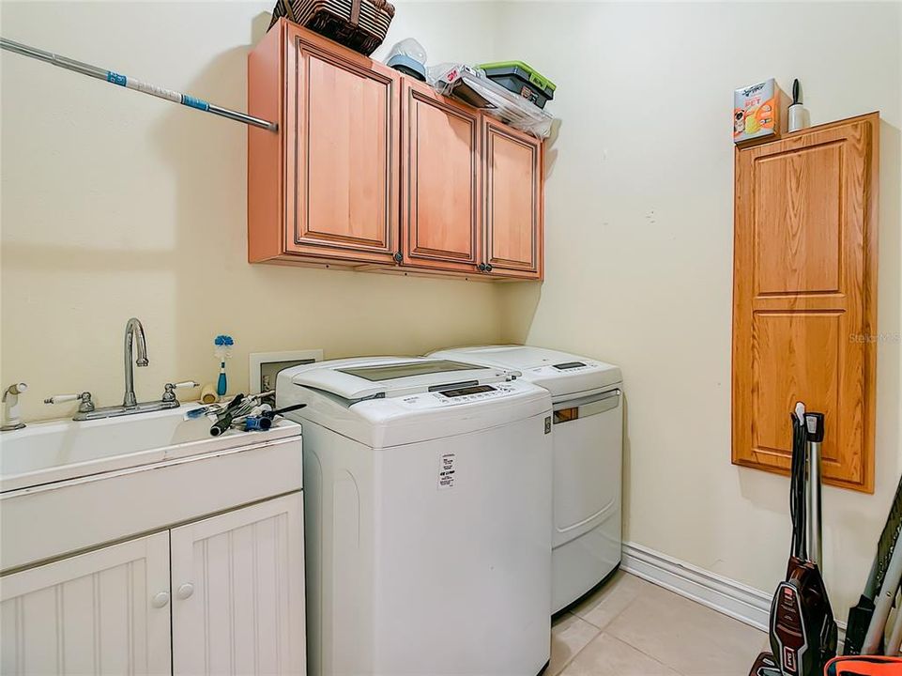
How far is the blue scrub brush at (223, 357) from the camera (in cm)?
158.2
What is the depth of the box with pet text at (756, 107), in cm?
159.4
